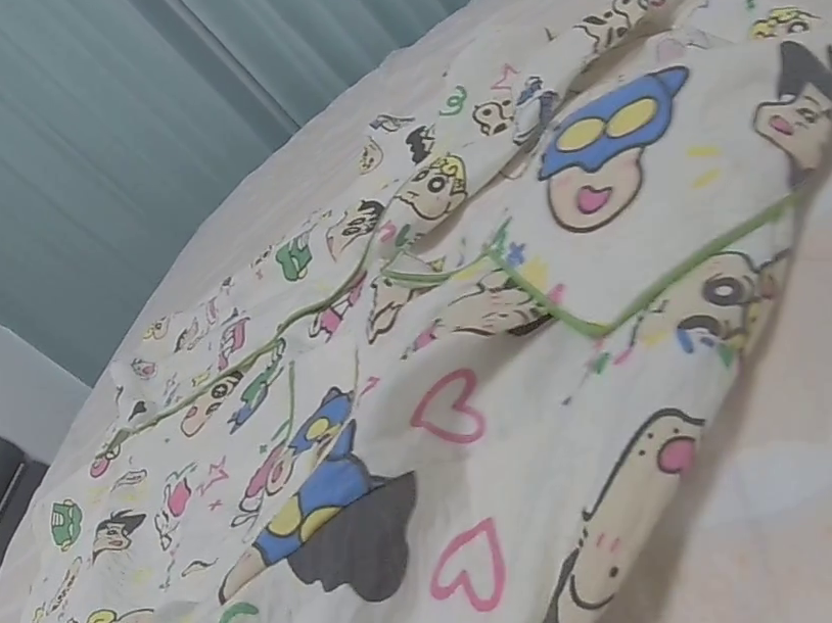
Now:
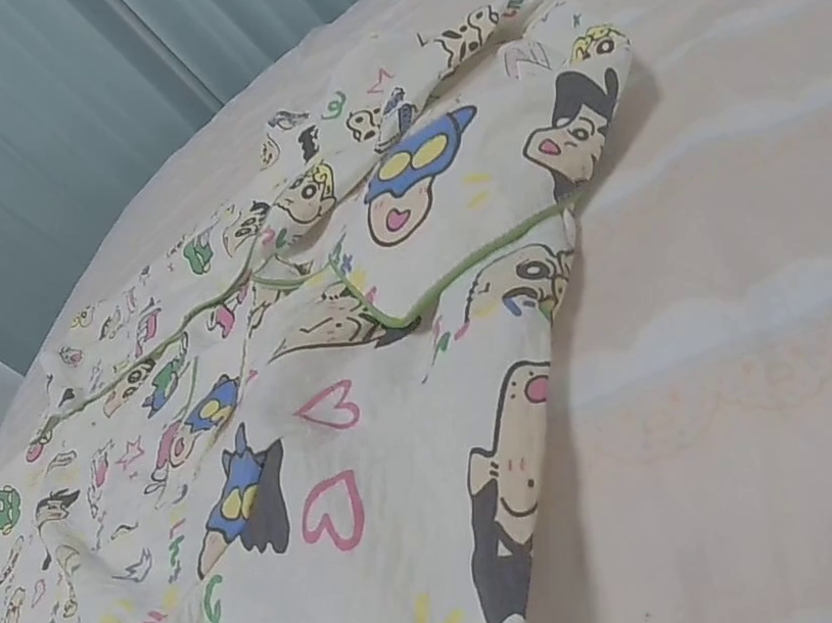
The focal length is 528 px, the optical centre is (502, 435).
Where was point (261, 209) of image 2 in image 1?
[371, 209]
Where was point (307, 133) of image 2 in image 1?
[415, 134]
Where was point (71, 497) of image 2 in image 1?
[134, 522]
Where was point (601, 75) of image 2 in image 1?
[822, 50]
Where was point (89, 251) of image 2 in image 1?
[161, 267]
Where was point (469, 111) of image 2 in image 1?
[680, 73]
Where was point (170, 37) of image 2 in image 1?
[247, 57]
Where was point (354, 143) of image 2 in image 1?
[482, 136]
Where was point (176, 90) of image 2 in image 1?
[250, 108]
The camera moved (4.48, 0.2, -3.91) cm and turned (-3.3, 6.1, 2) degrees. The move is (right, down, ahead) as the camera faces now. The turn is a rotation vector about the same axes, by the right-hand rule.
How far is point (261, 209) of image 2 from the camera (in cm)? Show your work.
In image 1: (371, 209)
Lens distortion: too large to triangulate
Depth ≈ 31.5 cm
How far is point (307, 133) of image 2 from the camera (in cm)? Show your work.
In image 1: (415, 134)
Lens distortion: too large to triangulate
Depth ≈ 35.3 cm
